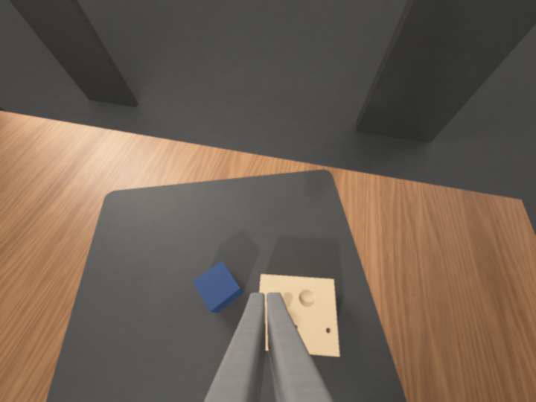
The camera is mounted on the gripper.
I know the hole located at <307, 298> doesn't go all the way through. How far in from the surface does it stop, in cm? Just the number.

0.3

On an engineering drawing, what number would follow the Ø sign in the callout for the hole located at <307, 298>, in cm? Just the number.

1.6

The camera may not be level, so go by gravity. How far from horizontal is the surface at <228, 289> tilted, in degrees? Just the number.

0

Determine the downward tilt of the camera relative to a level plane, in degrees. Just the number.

60

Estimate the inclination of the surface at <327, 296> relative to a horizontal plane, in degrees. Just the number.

0

